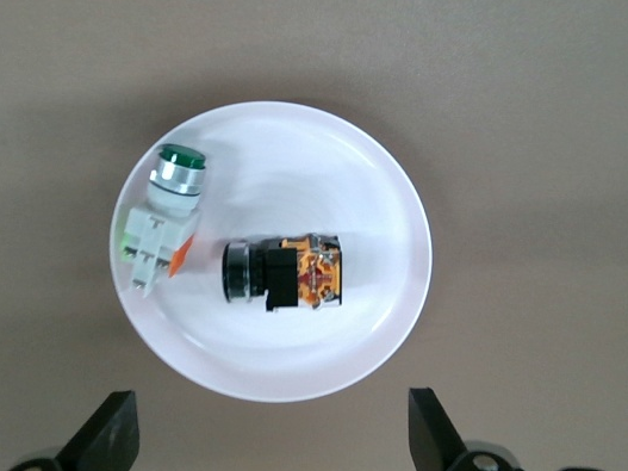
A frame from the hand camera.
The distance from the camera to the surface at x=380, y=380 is 0.316 m.
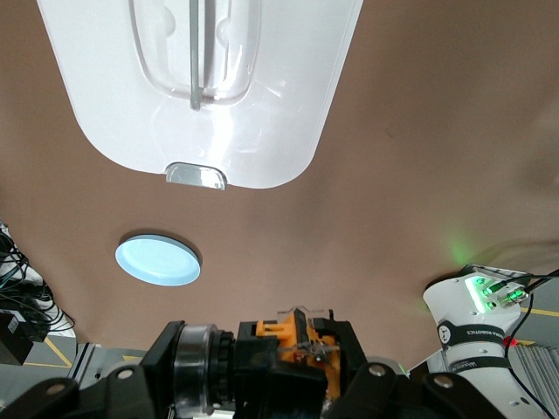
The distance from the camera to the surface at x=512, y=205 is 0.592 m.
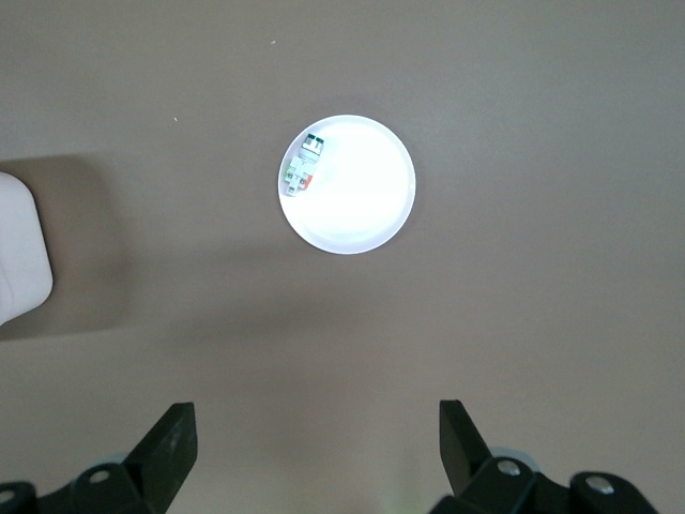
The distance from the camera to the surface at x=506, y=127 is 0.555 m.
